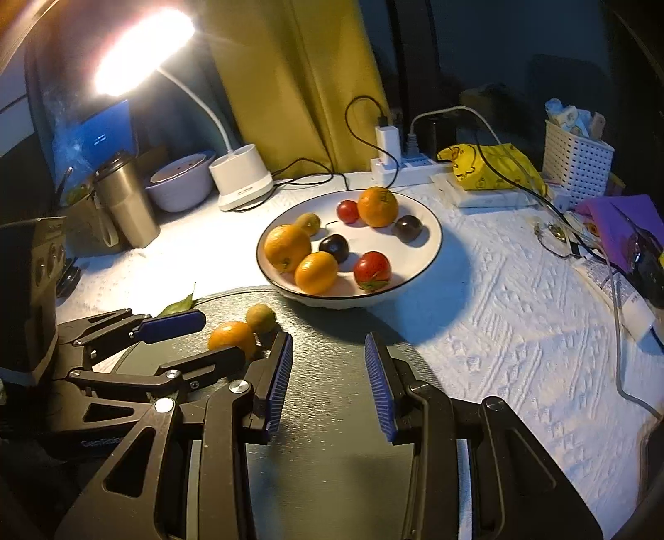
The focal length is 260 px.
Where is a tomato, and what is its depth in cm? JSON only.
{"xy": [372, 272], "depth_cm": 19.3}
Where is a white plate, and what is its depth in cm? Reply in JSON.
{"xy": [409, 259], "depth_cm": 22.9}
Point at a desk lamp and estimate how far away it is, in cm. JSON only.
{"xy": [240, 175], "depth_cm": 40.3}
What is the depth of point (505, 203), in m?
0.266
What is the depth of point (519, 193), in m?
0.256
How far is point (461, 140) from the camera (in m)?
0.310
